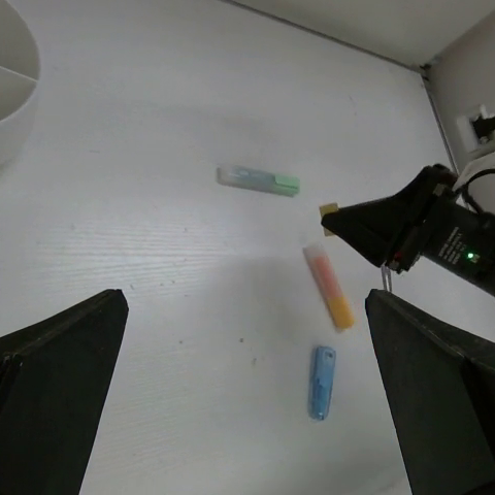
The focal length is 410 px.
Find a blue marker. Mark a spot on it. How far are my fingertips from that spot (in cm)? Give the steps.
Where the fingertips would meet: pixel (245, 297), depth ≈ 14.9 cm
Blue marker: pixel (324, 358), depth ≈ 48.4 cm
Ahead = object depth - fingertip depth = 48.4 - 14.9 = 33.5 cm
Right of the fingertips ≈ 8.1 cm
Down from the fingertips ≈ 11.0 cm
Total distance = √(ahead² + right² + down²) = √(33.5² + 8.1² + 11.0²) = 36.2 cm
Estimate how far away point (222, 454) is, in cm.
39.6
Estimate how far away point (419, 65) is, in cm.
88.2
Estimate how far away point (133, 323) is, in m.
0.386
